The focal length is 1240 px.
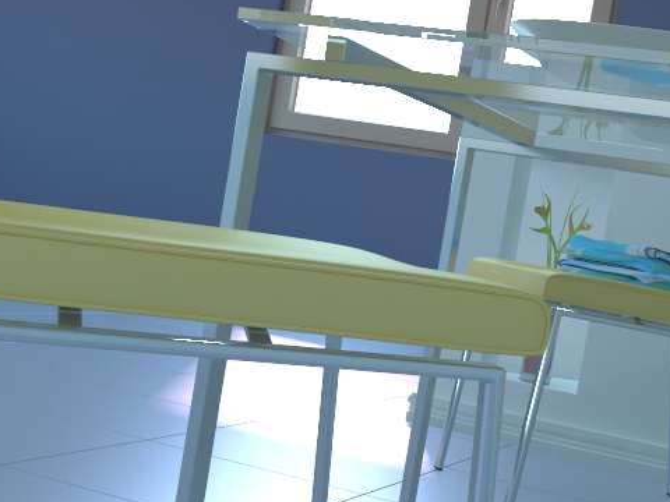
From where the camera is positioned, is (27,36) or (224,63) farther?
(27,36)

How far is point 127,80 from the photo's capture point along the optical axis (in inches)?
223

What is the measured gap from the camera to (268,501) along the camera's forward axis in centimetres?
173

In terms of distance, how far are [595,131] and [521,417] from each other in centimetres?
103

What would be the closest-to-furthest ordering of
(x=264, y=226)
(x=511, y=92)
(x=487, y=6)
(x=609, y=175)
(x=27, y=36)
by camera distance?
(x=511, y=92) → (x=609, y=175) → (x=487, y=6) → (x=264, y=226) → (x=27, y=36)

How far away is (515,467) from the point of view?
179cm

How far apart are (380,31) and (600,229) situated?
1.83 m

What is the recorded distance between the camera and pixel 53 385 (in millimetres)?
2410

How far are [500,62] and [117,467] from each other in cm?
92

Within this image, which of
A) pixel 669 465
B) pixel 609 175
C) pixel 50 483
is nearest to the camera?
pixel 50 483

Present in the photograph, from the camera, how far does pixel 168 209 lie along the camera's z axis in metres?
5.55

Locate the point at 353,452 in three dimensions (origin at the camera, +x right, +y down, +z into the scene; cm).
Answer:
(3, 36, 219)

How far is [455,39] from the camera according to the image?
3.63 ft

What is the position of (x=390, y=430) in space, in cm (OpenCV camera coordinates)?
(11, 36, 249)

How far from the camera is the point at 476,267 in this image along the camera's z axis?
2.10 metres

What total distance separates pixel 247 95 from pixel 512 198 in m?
1.47

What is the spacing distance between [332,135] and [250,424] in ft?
10.1

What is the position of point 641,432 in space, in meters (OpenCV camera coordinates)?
(0.62, 0.37, 2.45)

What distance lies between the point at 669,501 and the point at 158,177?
3.75 metres

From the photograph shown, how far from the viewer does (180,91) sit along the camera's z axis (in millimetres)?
5552

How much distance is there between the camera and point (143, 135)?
221 inches

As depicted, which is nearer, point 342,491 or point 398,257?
point 342,491

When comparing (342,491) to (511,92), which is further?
(342,491)
